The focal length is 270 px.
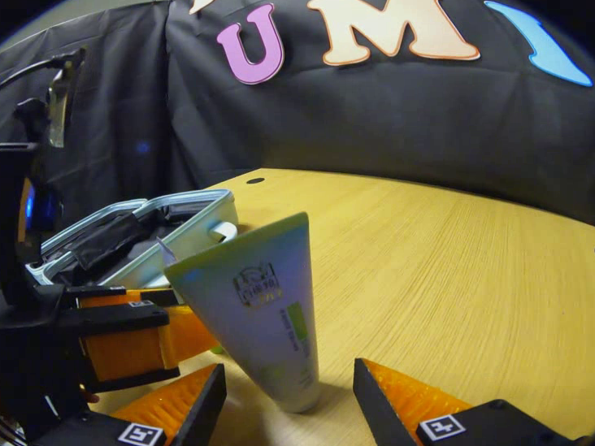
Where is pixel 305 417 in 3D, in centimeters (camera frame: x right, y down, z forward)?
(0.7, 15.1, 13.4)

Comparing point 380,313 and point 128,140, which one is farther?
point 128,140

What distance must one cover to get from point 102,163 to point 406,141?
119.7 cm

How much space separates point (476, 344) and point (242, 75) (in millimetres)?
945

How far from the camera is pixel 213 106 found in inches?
35.07

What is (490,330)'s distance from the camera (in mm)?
169

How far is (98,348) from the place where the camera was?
0.08 m

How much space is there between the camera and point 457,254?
0.956 ft

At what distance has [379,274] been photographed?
28.8 cm

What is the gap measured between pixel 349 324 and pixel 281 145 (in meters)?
0.71

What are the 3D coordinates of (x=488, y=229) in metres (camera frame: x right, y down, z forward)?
(0.300, -0.001, 0.334)

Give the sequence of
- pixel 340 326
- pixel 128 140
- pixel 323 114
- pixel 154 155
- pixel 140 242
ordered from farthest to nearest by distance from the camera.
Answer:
pixel 154 155 > pixel 128 140 > pixel 323 114 > pixel 140 242 > pixel 340 326

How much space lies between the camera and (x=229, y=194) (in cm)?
43.7

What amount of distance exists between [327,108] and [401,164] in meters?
0.26

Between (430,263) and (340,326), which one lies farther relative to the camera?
(430,263)

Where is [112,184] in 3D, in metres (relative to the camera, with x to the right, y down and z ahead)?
(-0.809, -0.231, 0.943)

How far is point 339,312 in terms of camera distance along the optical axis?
0.24 m

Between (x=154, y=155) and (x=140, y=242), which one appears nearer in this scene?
(x=140, y=242)

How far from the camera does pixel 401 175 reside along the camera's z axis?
61.4 centimetres

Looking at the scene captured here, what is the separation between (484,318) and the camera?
0.18 meters

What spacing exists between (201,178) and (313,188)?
717 mm

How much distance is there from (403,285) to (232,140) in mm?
876

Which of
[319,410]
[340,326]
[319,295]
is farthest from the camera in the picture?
[319,295]
